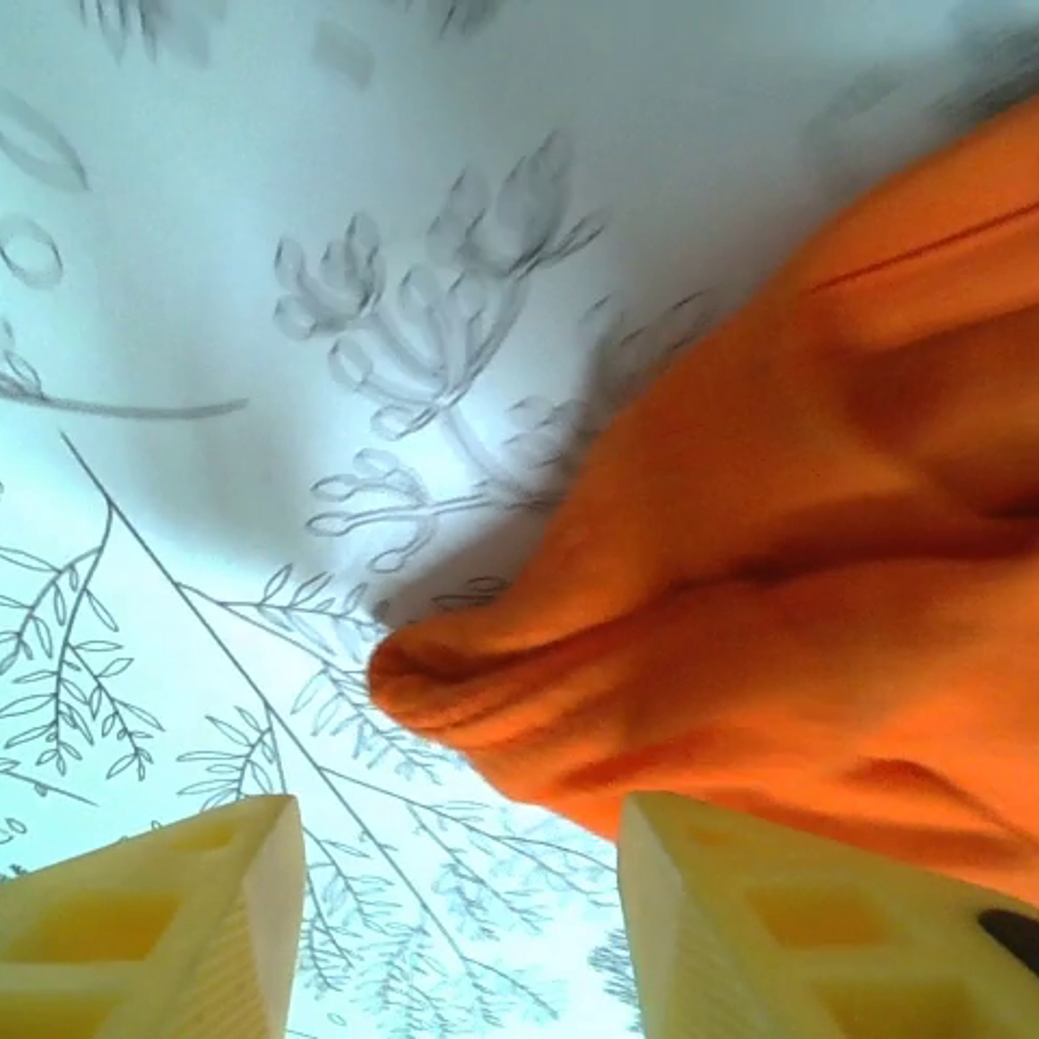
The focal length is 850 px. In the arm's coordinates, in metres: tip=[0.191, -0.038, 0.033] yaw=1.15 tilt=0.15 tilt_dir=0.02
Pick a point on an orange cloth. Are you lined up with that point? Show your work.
Orange cloth: pixel (821, 600)
Going straight down, the gripper lands at: (452, 714)
Offset right in the image ≈ 0.042 m
Offset up in the image ≈ 0.018 m
Image right, in the arm's axes = (cos(yaw), sin(yaw)) = (cos(1.15), sin(1.15)) = (0.408, 0.913)
Image up, in the arm's axes = (-sin(yaw), cos(yaw)) = (-0.913, 0.408)
Move = offset right * image right + offset up * image up = 0.042 * (0.408, 0.913) + 0.018 * (-0.913, 0.408) = (0.001, 0.046) m
New position = tip + move = (0.191, -0.038) + (0.001, 0.046) = (0.192, 0.008) m
Length of the move = sqrt(0.001^2 + 0.046^2) = 0.046 m
Lined up (within 0.02 m)? 0.046 >= 0.02, so no
